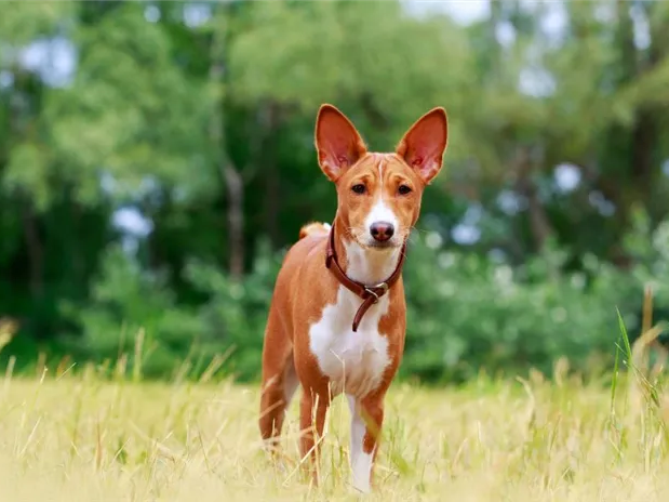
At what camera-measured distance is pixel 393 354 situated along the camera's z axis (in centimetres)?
361

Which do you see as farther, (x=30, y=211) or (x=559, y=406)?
(x=30, y=211)

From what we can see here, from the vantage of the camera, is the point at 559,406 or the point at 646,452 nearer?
the point at 646,452

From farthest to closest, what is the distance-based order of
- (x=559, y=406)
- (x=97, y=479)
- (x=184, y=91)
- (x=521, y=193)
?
(x=521, y=193) > (x=184, y=91) > (x=559, y=406) > (x=97, y=479)

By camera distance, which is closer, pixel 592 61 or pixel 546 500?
pixel 546 500

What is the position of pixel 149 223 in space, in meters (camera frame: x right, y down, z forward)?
(-3.71, -0.55, 17.88)

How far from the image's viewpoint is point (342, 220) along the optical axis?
11.6ft

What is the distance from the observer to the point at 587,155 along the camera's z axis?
19.5 m

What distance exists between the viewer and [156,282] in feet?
51.3

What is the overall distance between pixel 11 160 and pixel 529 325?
9068mm

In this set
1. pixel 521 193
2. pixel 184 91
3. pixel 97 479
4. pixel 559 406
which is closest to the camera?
pixel 97 479

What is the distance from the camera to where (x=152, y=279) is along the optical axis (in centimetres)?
1521

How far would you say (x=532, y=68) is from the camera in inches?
705

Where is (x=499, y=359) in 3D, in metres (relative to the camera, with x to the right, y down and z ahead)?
(2.28, 1.50, 12.18)

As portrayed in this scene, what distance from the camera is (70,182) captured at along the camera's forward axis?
1729 cm

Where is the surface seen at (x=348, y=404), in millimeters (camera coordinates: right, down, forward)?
(63, 687, 3980)

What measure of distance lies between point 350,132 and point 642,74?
16084mm

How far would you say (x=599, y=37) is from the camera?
1861 cm

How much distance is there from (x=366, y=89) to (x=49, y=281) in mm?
8244

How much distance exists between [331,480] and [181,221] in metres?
15.4

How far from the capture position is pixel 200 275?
14.1m

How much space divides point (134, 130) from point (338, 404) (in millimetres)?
12026

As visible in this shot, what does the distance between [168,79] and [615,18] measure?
9469 millimetres
